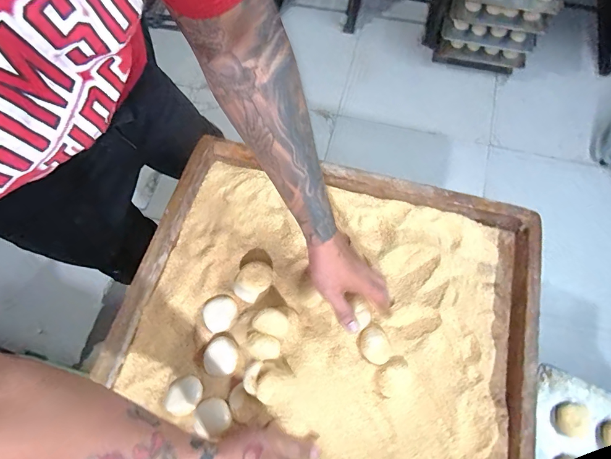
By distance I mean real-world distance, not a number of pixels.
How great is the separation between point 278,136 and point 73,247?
16.85 inches

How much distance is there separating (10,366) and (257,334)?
0.258 m

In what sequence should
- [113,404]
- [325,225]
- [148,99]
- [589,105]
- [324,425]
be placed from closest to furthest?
1. [113,404]
2. [325,225]
3. [324,425]
4. [148,99]
5. [589,105]

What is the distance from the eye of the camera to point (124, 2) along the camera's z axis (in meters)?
0.266

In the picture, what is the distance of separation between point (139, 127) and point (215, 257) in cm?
24.6

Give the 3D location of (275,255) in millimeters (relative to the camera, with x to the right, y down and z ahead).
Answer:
(-49, 43, 581)

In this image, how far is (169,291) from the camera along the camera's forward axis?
0.559 meters

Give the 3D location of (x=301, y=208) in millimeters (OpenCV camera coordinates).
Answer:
(-4, -25, 423)

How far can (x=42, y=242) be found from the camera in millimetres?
557

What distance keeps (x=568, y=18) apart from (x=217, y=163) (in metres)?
1.658

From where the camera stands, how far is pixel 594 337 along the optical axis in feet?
3.469

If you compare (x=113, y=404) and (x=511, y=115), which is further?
(x=511, y=115)

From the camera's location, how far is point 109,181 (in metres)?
0.580

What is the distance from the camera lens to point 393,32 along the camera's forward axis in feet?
5.178

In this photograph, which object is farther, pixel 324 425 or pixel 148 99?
pixel 148 99

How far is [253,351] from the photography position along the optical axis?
487 mm

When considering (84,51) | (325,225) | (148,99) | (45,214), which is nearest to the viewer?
(84,51)

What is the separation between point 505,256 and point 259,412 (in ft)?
1.502

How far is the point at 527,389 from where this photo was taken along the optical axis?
1.548 ft

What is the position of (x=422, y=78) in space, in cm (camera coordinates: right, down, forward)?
(49.8, -63.8, 150.6)

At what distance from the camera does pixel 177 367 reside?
1.748ft

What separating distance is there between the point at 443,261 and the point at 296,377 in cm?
29.5
